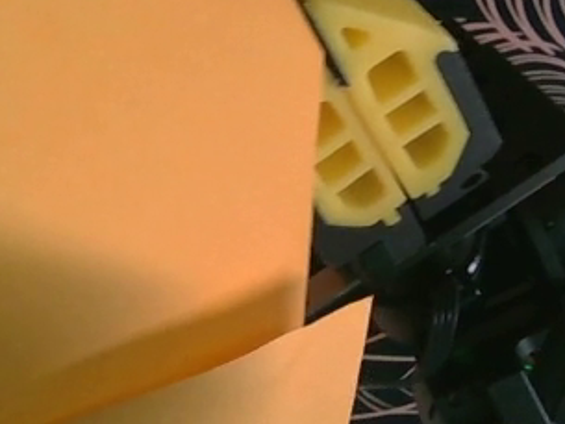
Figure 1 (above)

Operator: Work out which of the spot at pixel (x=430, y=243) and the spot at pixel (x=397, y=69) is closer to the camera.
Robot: spot at pixel (x=397, y=69)
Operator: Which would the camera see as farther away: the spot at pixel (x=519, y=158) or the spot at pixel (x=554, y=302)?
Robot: spot at pixel (x=554, y=302)
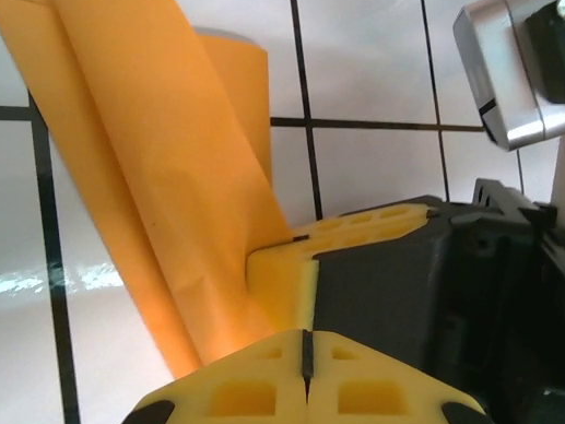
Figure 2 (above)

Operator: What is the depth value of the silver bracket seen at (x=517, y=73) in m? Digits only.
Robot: 0.104
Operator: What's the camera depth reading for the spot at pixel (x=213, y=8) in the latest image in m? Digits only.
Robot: 0.157
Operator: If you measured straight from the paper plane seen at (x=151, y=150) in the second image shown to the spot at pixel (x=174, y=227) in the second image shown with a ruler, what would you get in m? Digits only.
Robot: 0.024
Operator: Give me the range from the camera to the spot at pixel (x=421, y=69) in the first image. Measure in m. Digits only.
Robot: 0.165
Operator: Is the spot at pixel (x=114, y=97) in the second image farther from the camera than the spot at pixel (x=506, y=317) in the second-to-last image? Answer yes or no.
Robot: no
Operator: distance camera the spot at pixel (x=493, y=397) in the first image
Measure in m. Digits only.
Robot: 0.264
